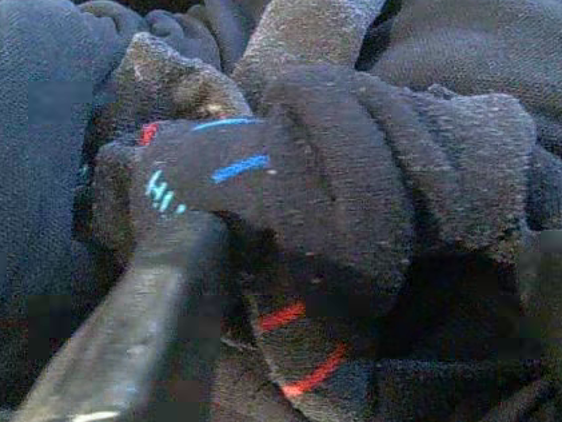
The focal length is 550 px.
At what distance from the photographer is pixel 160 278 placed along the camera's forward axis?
0.249 ft

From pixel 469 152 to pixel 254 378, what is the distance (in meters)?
0.07

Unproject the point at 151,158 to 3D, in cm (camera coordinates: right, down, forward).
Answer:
(-2.6, -1.1, 11.4)

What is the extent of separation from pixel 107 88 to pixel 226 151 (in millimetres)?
53

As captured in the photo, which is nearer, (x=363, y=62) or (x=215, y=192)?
(x=215, y=192)

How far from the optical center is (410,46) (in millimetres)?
143

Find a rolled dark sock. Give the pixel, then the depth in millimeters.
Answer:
(354,175), 93 millimeters

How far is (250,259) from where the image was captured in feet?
0.34

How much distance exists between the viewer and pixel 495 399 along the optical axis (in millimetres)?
103

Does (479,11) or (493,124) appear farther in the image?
(479,11)

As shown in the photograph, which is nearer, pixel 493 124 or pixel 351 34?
pixel 493 124

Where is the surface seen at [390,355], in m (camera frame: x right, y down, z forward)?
(0.022, 0.029, 0.111)

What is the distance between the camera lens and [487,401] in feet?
0.34

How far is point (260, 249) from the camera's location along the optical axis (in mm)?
100

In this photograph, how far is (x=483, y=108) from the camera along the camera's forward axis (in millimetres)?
97

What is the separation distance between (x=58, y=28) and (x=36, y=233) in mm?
51

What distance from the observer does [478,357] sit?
106 mm

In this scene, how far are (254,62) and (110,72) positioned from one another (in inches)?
1.49
